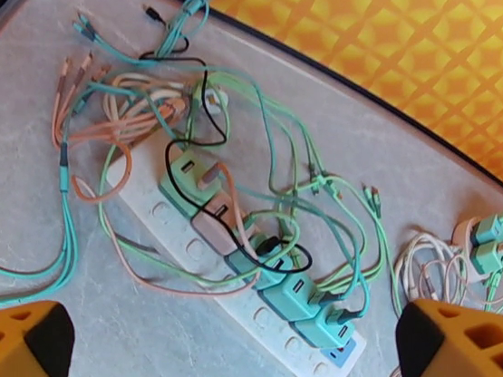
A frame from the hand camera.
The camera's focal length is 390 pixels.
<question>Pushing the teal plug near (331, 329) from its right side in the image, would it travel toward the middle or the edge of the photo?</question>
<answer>The middle</answer>
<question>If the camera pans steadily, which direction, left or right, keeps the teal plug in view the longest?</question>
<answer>Right</answer>
